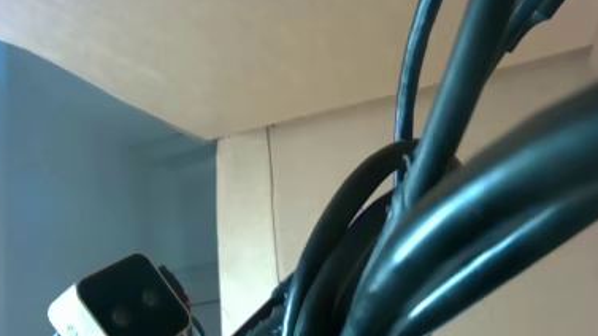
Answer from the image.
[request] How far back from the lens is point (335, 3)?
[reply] about 0.673 metres
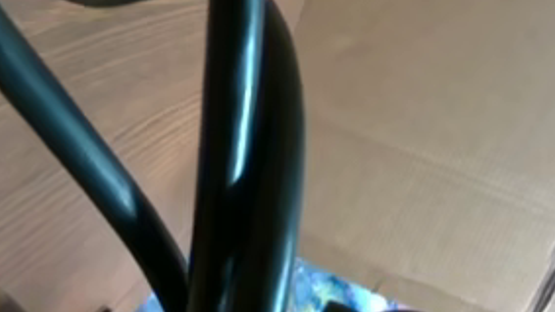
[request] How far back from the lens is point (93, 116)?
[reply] about 0.389 metres
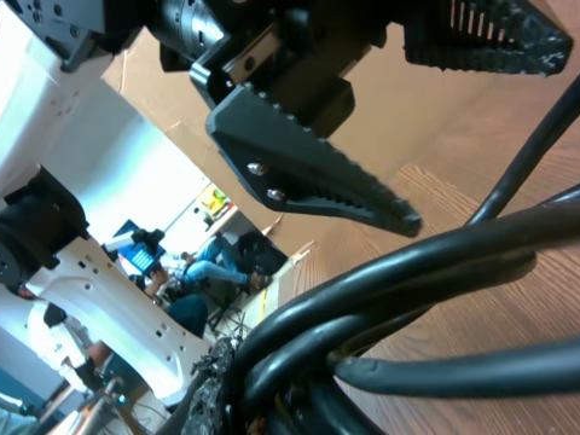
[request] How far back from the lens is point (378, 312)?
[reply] about 0.063 metres
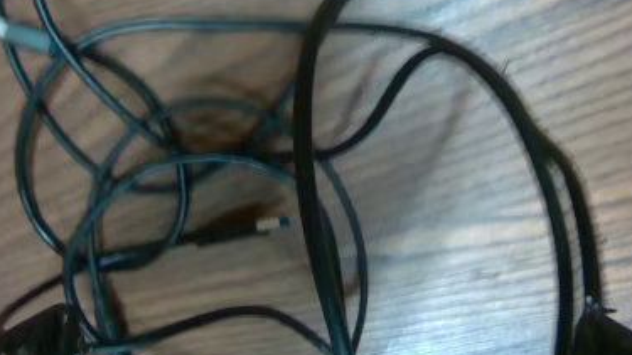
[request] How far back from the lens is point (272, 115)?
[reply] about 0.258 metres
